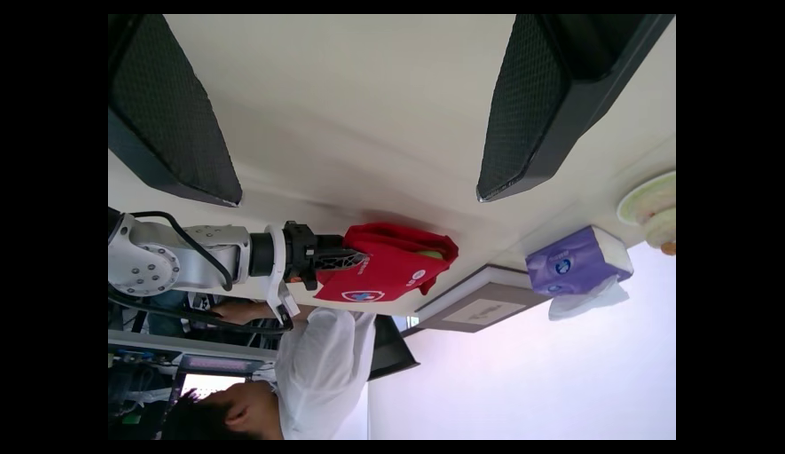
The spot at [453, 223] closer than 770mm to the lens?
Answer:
yep
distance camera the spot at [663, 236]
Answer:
~388mm
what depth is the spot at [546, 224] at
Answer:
~479mm
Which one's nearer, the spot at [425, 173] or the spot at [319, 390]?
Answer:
the spot at [425, 173]
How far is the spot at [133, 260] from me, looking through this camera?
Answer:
~278mm
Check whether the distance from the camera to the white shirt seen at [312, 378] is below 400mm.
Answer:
nope
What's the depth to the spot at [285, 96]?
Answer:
~292mm
